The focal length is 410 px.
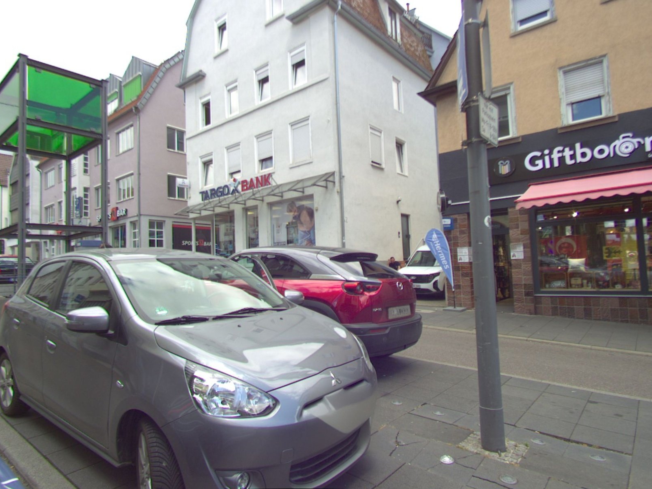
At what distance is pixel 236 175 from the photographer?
721 inches

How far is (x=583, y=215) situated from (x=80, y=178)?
2934cm

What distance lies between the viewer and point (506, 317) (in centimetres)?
1040

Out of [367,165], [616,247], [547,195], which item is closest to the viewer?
[547,195]

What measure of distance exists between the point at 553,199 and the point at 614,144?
2.37 metres

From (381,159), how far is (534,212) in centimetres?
776

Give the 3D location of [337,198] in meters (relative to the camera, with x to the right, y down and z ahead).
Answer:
(0.37, -1.60, 14.57)

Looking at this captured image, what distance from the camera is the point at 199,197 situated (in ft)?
64.6

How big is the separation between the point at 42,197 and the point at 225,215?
2513 cm

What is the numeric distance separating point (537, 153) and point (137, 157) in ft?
70.2

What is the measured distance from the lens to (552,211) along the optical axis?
35.5 ft

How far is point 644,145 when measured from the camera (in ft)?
31.0

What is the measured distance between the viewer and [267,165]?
17.4 metres

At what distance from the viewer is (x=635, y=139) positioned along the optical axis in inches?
374

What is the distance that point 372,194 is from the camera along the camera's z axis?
16.5 m

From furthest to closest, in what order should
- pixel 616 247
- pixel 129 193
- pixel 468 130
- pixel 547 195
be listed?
1. pixel 129 193
2. pixel 616 247
3. pixel 547 195
4. pixel 468 130

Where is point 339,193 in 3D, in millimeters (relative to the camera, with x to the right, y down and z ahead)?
(468, -1789, 14693)

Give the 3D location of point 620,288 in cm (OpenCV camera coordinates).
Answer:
(674, 98, 983)

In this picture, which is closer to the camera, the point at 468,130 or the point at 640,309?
the point at 468,130

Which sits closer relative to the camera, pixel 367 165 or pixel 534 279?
pixel 534 279

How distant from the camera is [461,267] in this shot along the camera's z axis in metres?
11.9

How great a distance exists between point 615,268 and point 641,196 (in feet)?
5.39
